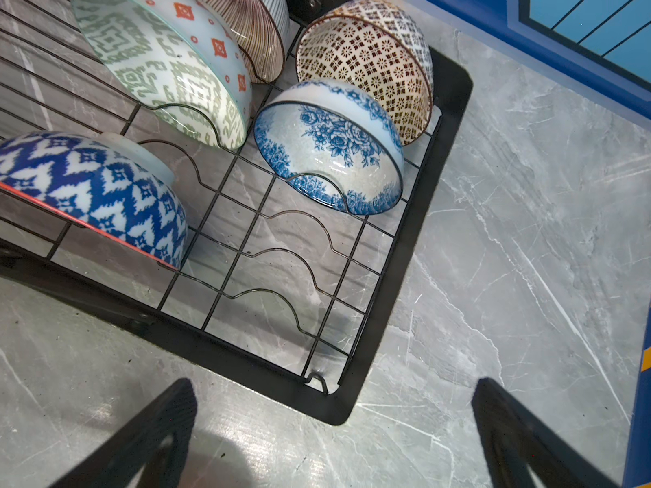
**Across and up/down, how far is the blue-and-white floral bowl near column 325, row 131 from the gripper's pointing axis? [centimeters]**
Left by 0.9 cm; up by 5.6 cm.

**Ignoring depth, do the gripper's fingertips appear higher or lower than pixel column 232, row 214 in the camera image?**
Lower.

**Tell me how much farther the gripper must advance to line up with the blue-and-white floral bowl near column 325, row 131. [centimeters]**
Approx. 19.3 cm.

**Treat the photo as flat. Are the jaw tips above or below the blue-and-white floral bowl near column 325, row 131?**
Below.

